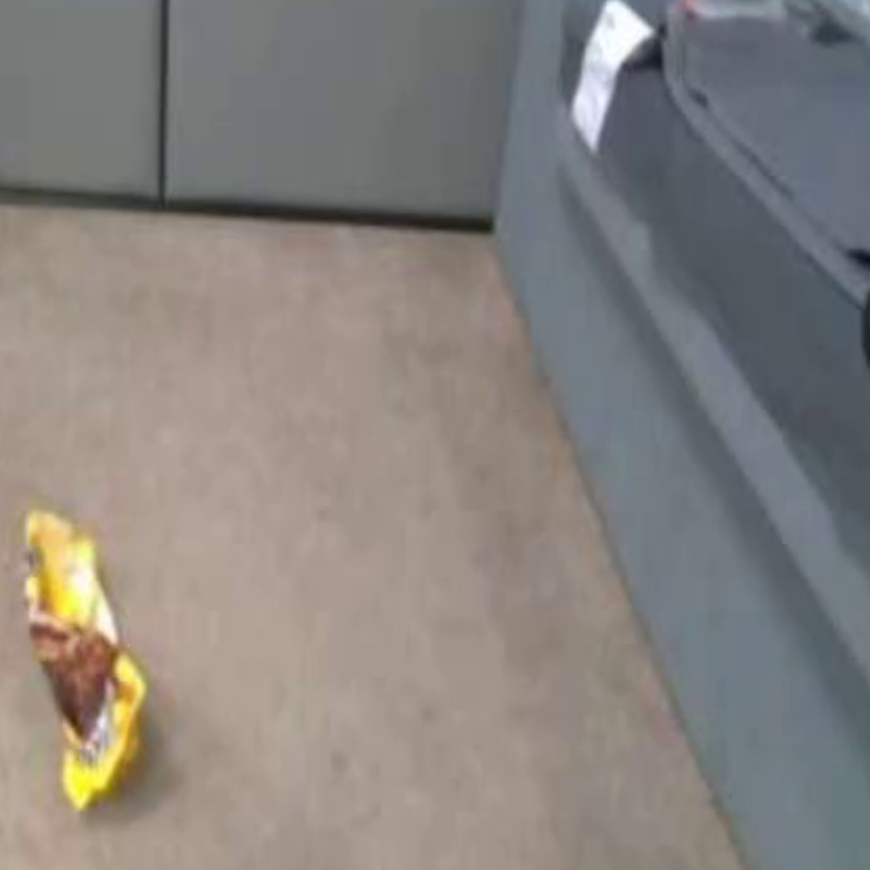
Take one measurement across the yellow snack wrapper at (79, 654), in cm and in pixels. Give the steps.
Physical span: about 5.1 cm
Opposite edges: (40, 663), (120, 646)
Span in pixels = sqrt((120 - 40)^2 + (663 - 646)^2) = 82 px
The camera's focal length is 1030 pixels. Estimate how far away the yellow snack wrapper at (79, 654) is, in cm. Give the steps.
Depth = focal length * physical span / span in pixels = 1030 * 5.1 / 82 = 64.1 cm
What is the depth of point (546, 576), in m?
0.81
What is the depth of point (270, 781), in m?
0.63
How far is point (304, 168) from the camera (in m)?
1.25
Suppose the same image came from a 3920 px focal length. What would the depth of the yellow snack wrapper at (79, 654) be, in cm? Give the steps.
Depth = focal length * physical span / span in pixels = 3920 * 5.1 / 82 = 243.8 cm
